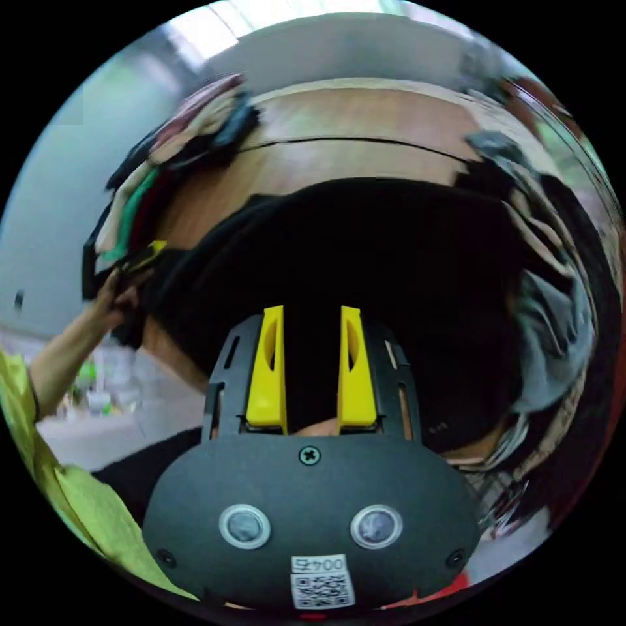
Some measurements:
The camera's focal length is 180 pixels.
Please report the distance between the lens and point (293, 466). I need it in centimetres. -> 4.1 cm
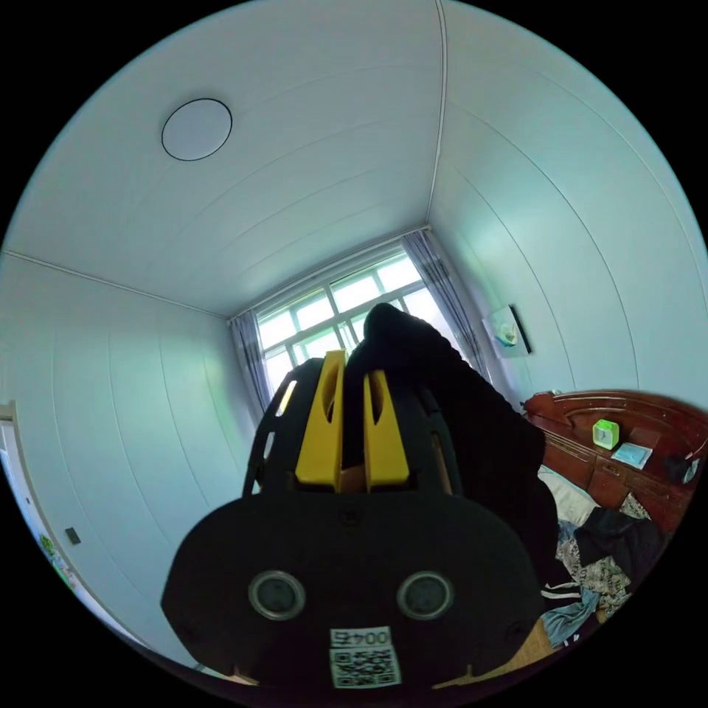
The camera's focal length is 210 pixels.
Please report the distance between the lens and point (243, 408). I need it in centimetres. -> 212.2 cm
